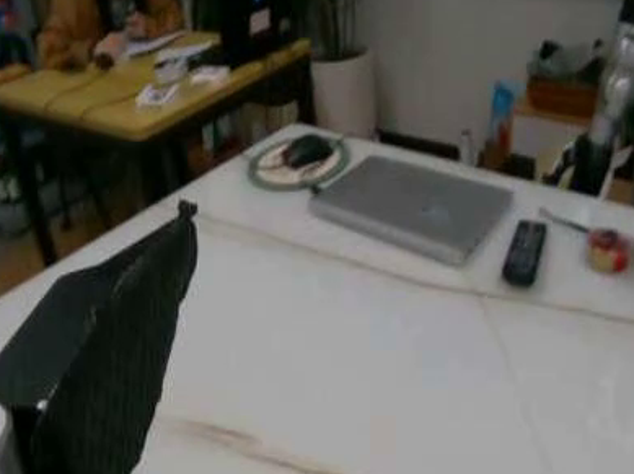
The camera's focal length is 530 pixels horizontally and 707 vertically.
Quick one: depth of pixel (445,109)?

approx. 284.0cm

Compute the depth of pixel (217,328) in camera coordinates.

approx. 75.2cm

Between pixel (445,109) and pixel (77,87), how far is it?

approx. 179.9cm

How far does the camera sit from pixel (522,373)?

approx. 59.3cm

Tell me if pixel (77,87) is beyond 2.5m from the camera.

no

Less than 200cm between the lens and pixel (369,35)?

no

